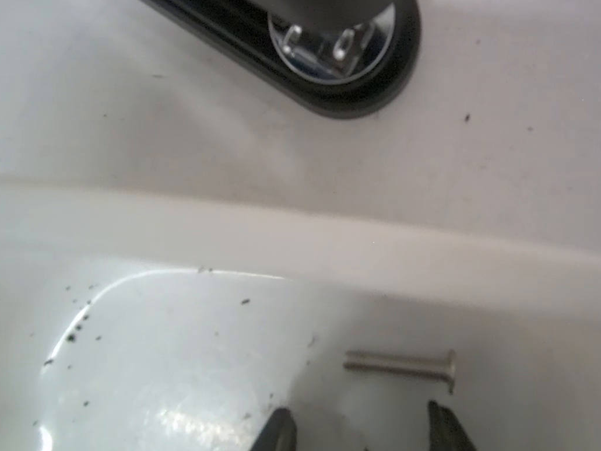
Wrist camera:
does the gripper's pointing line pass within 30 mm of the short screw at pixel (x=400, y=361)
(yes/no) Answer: yes
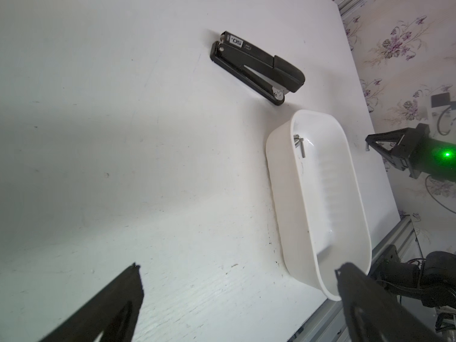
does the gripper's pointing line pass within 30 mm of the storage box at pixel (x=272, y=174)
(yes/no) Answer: no
